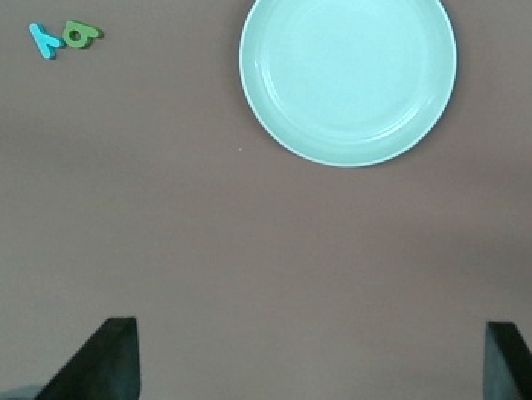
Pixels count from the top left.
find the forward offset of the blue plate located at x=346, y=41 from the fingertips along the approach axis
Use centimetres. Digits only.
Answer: 40.6
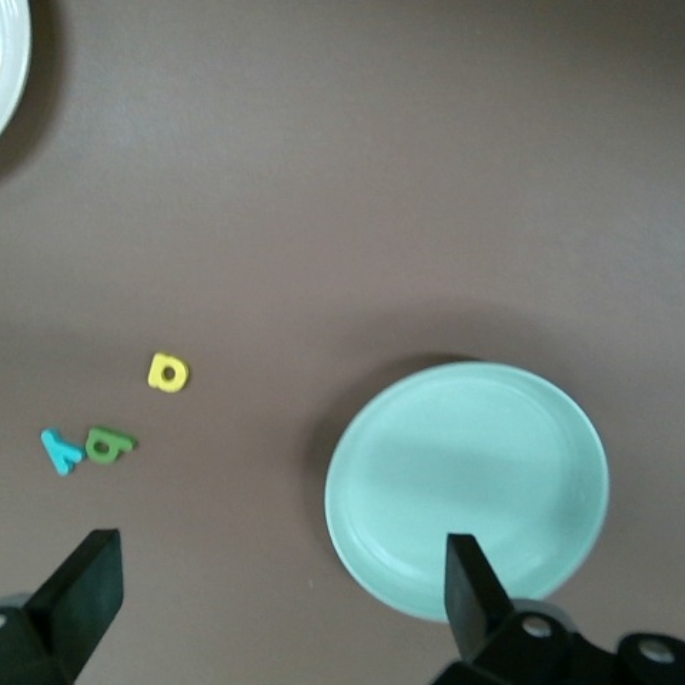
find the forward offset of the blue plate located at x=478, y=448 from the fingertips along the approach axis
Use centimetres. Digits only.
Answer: 22.9
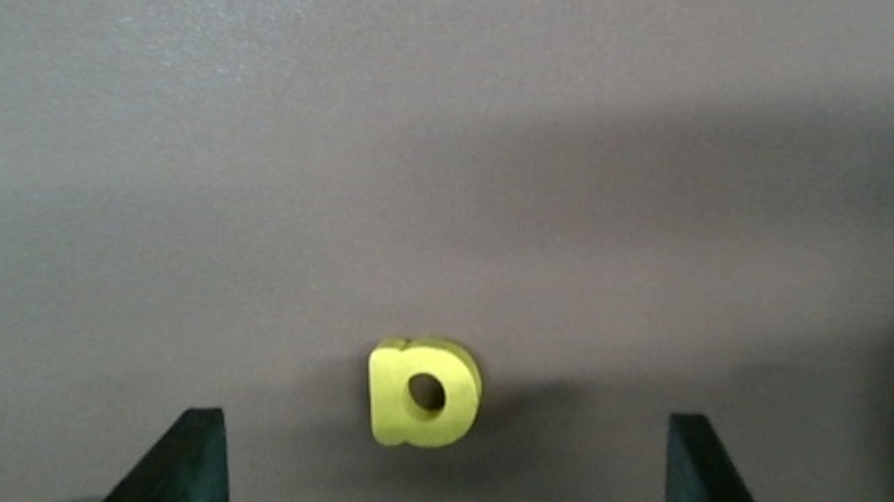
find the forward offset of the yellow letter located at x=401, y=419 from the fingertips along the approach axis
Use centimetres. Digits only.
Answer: 1.7
